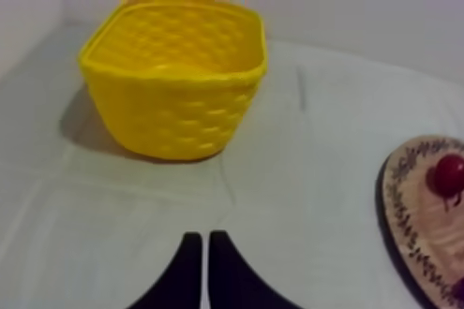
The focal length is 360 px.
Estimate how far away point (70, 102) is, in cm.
49.3
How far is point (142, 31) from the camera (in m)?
0.49
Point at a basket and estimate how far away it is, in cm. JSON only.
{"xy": [176, 79], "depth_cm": 31.3}
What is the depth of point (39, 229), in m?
0.34
